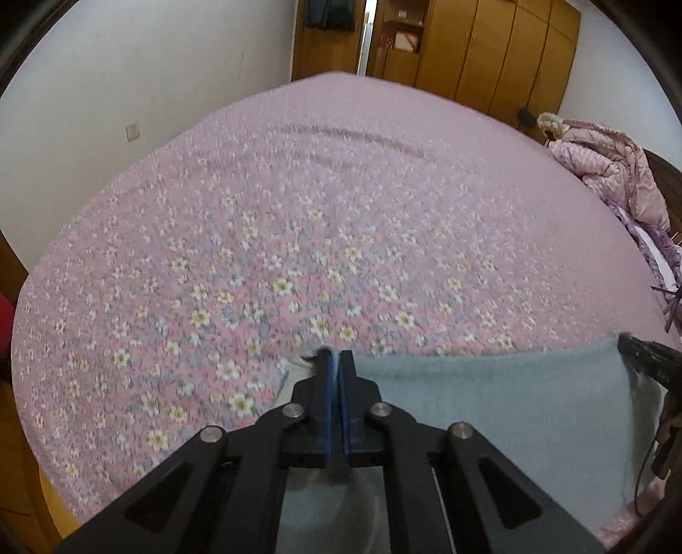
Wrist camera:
pixel (406, 267) distance from viewpoint	16 centimeters.
pixel (518, 275) ↔ pixel (340, 476) distance	19 centimeters.
camera-to-pixel (226, 202) distance	18 centimeters.
deeper of pixel (223, 403) and pixel (125, 270)	Pixel (125, 270).
farther from viewpoint pixel (340, 476) vs pixel (518, 275)	Pixel (518, 275).
direct distance pixel (196, 404)–pixel (226, 202)	14 centimeters.
3D distance between pixel (125, 270) and pixel (223, 403)	11 centimeters.
pixel (196, 404) distance to camera	10 centimeters.
